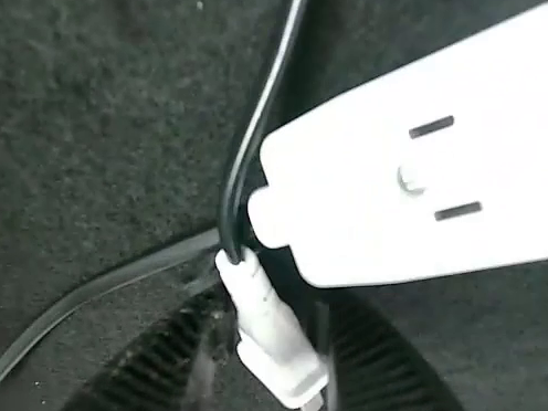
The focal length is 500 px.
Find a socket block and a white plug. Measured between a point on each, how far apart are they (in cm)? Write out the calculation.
Socket block: pixel (443, 196), depth ~ 7.2 cm
White plug: pixel (275, 346), depth ~ 11.5 cm
Difference in the image plane ~ 3.9 cm
Depth difference = 11.5 - 7.2 = 4.3 cm
Total distance = sqrt(difference in the image plane**2 + depth difference**2) = sqrt(3.9**2 + 4.3**2) = 5.8 cm
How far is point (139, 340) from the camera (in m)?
0.106
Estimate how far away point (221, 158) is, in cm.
10.1
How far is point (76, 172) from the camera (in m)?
0.107
